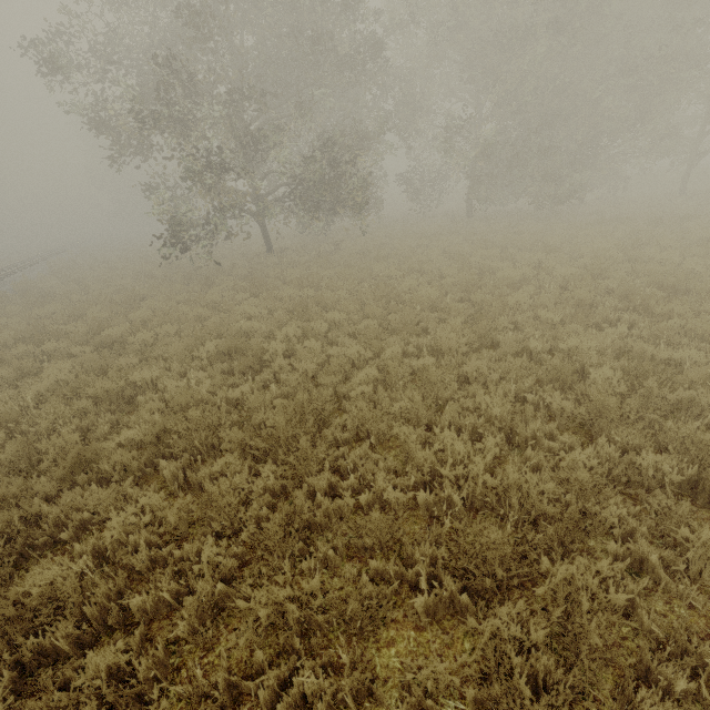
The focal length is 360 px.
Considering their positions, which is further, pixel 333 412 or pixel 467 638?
pixel 333 412

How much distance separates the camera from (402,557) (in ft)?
11.8

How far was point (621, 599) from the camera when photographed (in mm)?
2602

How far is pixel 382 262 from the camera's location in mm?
14914

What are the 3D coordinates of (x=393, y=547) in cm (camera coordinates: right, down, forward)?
(40, 201, 370)

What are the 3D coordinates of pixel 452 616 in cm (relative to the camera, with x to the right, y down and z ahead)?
(84, 226, 306)

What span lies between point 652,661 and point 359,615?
7.24ft

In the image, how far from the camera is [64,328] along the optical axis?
11.2 metres

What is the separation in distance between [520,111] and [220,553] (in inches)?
970

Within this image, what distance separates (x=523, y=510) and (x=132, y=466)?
4.91m

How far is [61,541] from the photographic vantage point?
4.25 metres

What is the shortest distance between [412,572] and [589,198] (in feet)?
114

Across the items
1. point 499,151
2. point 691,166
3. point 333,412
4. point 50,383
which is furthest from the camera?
point 691,166

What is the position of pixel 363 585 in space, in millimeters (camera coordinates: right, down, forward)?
(73, 2031, 3133)

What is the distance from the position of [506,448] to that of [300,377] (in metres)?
3.72

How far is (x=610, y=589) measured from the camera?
2607mm

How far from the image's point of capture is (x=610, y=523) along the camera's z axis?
3402mm

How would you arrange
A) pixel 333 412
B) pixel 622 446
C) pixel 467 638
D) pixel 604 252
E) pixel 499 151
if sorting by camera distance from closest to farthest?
pixel 467 638 → pixel 622 446 → pixel 333 412 → pixel 604 252 → pixel 499 151

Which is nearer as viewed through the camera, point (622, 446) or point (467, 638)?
point (467, 638)

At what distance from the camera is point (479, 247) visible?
14148mm

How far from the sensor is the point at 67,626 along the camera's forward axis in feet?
10.1

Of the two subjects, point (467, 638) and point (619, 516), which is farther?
point (619, 516)
